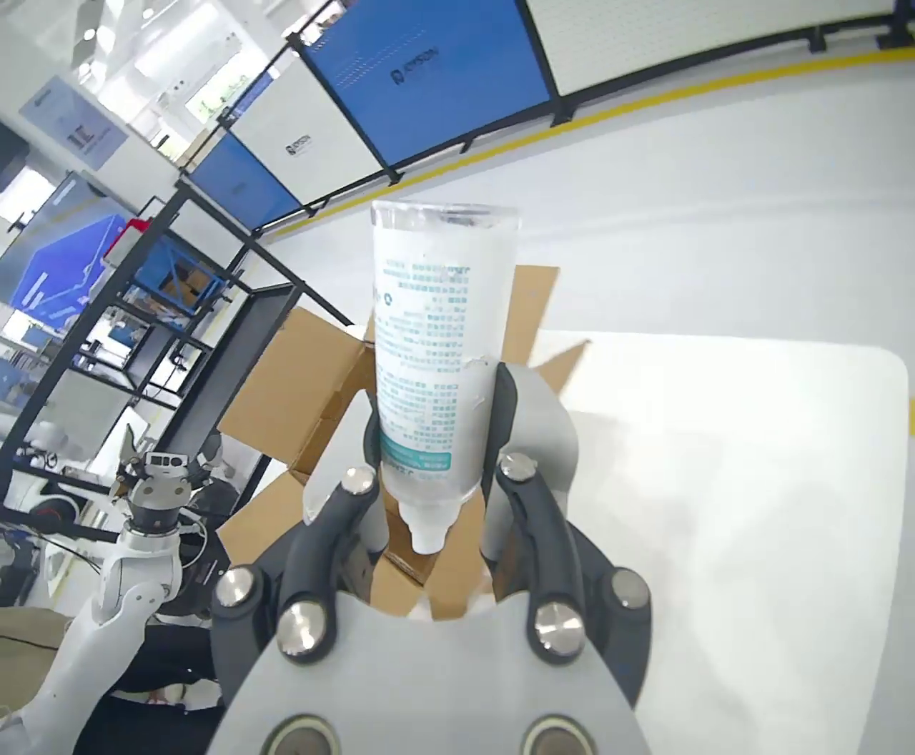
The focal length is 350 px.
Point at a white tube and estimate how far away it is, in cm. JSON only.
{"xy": [443, 260], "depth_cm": 8.1}
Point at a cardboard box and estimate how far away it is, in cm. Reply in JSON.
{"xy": [287, 410], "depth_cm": 53.1}
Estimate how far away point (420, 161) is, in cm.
276.6
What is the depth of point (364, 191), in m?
3.125
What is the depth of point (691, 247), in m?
1.205
